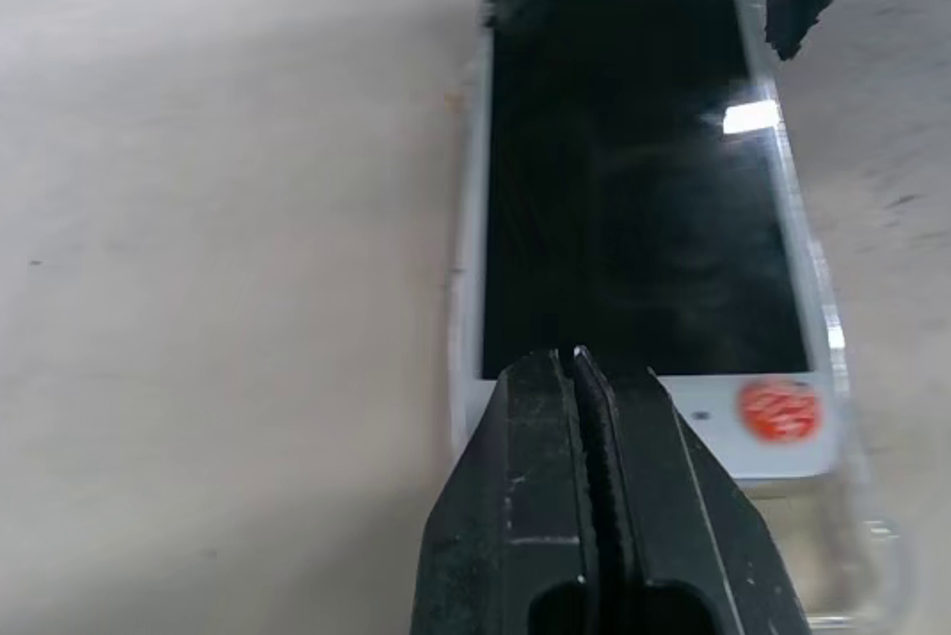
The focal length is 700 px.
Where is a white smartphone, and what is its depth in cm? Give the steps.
Pixel: (614, 136)
Edges: (461, 214), (802, 214)
Apparent size = 802 − 461 = 341 px
Real size ≈ 5.8 cm
Distance = focal length × real size / apparent size = 700 × 5.8 / 341 = 11.9 cm
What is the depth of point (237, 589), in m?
0.094
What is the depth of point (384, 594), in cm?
9.0
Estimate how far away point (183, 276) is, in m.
0.125
